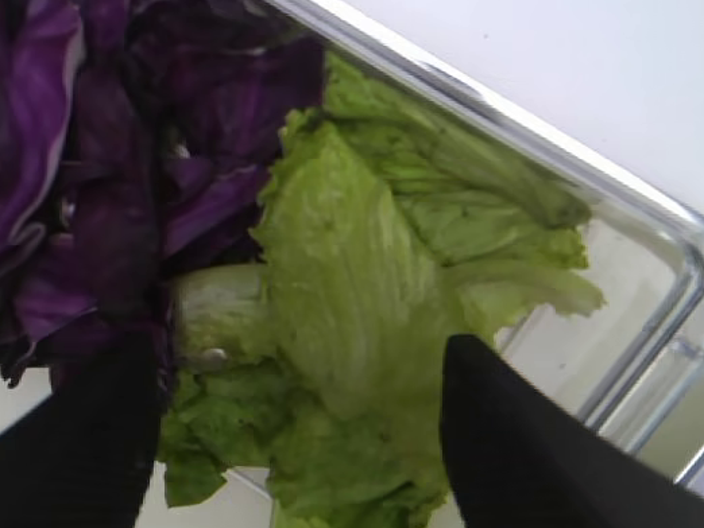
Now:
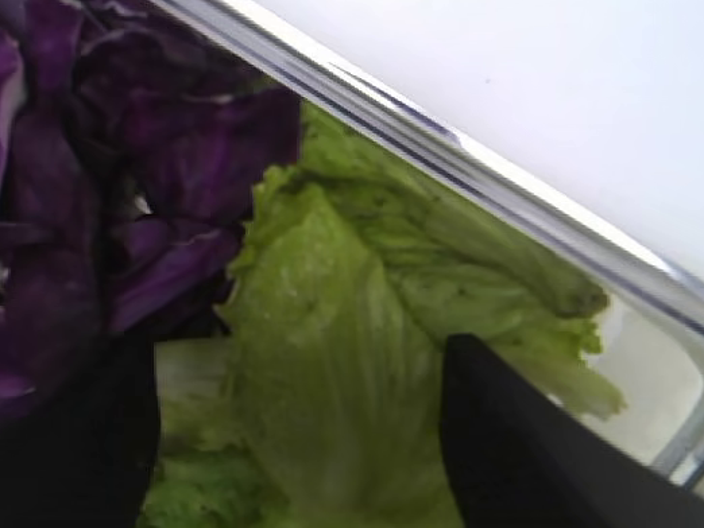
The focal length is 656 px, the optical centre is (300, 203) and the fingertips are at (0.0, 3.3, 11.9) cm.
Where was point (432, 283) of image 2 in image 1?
[439, 207]
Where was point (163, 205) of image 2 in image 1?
[205, 146]
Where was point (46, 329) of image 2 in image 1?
[110, 250]
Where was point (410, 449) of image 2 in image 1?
[422, 346]
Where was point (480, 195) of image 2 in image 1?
[484, 128]
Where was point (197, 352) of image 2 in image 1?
[236, 275]
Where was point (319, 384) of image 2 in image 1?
[344, 290]
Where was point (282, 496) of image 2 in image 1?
[311, 395]
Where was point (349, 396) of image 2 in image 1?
[370, 301]
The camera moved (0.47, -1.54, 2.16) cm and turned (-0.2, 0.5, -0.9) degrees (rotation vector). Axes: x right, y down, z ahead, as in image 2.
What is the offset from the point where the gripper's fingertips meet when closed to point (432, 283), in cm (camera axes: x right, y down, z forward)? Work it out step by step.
Same point in image 1: (439, 207)
Lens distortion: small
Corrected for the turn = (439, 207) rotated by (0.2, -0.5, 0.9) degrees = (433, 207)
Parallax in y = 207 - 283 = -76 px
Pixels from centre = 207 - 203 = 4 px
Depth = (focal length * move down - pixels from centre * move ahead) / parallax = (656 * (-1.54) - 4 * 2.16) / (-76) = (-1010.24 - 8.64) / (-76) = -1018.88 / (-76) = 13.4 cm
Right of the camera = (x - centre x) * depth / focal length = (432 - 300) * 13.4 / 656 = 2.7 cm
Down from the camera = (y - centre y) * depth / focal length = (283 - 203) * 13.4 / 656 = 1.6 cm
Offset = (right, down, depth) - fingertips = (2.7, 1.6, 13.4) - (0.0, 3.3, 11.9) = (2.7, -1.7, 1.5) cm
Would closing now pinch that exact spot? no
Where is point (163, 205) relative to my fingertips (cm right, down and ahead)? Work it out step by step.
Same point in image 1: (205, 146)
Lens distortion: small
Corrected for the turn = (205, 146) rotated by (0.2, -0.5, 0.9) degrees = (200, 142)
Parallax in y = 142 - 205 = -63 px
Pixels from centre = 142 - 203 = -61 px
Depth = (focal length * move down - pixels from centre * move ahead) / parallax = (656 * (-1.54) - (-61) * 2.16) / (-63) = (-1010.24 - (-131.76)) / (-63) = -878.48 / (-63) = 13.9 cm
Right of the camera = (x - centre x) * depth / focal length = (163 - 300) * 13.9 / 656 = -2.9 cm
Down from the camera = (y - centre y) * depth / focal length = (205 - 203) * 13.9 / 656 = 0.0 cm
Offset = (right, down, depth) - fingertips = (-2.9, 0.0, 13.9) - (0.0, 3.3, 11.9) = (-2.9, -3.3, 2.0) cm
Would closing now pinch that exact spot? no
